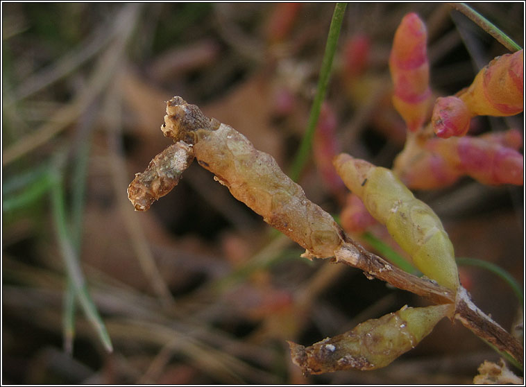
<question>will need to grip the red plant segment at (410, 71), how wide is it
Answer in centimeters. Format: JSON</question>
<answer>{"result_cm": 0.3}</answer>
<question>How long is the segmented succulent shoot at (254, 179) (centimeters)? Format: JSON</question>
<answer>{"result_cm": 1.6}</answer>
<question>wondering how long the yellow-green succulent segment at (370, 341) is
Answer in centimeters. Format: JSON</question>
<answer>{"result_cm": 1.2}</answer>
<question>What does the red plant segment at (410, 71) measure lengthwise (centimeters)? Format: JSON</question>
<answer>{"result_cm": 1.1}</answer>
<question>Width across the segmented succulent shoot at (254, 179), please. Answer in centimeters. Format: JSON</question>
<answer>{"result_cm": 0.4}</answer>
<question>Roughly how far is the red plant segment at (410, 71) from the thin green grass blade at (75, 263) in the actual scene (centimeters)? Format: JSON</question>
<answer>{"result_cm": 4.5}</answer>
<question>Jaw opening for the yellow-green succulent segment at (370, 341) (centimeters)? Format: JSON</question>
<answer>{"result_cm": 0.4}</answer>
